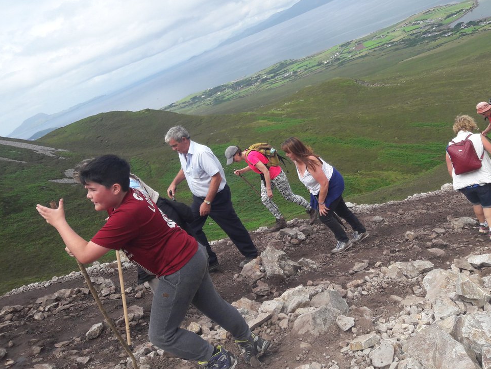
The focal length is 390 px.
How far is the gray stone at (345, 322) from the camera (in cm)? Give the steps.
Edge pixels: (336, 322), (354, 322)
Real size ~ 26.5 cm
Size in pixels = 354 - 336 = 18 px
Depth = focal length * real size / size in pixels = 390 * 26.5 / 18 = 574.2 cm
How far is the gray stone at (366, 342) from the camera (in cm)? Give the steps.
Edge pixels: (348, 346), (380, 337)
Real size ~ 40.9 cm
Size in pixels = sqrt((380 - 348)**2 + (346 - 337)**2) = 33 px
Depth = focal length * real size / size in pixels = 390 * 40.9 / 33 = 483.4 cm
